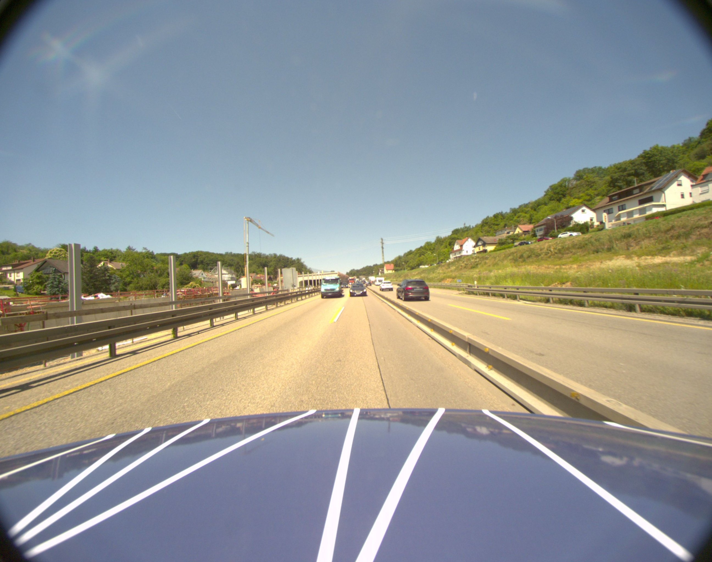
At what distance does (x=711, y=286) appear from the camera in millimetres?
10591

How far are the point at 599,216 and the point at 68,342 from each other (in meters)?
90.1

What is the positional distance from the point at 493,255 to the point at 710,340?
6958cm

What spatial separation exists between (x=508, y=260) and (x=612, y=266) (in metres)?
45.8

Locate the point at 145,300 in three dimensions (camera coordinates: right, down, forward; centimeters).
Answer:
(-3125, 247, 3681)

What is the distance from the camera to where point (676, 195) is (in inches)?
2025

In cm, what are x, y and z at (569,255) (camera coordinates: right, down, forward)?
(3748, -492, 4418)

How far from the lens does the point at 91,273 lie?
54.6 meters

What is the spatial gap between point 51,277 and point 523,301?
368 ft

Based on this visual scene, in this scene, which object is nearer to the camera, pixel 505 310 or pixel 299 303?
pixel 505 310

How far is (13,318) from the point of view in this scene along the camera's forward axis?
21.5 m

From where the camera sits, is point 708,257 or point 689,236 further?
point 689,236

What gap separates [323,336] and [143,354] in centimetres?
478

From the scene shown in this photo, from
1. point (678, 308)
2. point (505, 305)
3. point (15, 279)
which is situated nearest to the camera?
point (678, 308)

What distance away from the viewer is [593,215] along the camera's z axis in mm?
71495

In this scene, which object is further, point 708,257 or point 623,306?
point 708,257

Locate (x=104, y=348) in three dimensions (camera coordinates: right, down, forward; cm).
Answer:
(-551, 140, 545)

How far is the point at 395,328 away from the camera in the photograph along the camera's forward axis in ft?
28.1

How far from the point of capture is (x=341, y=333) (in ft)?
26.5

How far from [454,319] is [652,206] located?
71.2 m

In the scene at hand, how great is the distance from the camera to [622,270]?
1654cm

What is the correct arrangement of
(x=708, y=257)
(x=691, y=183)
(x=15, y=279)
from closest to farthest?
(x=708, y=257)
(x=691, y=183)
(x=15, y=279)

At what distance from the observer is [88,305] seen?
2930 centimetres
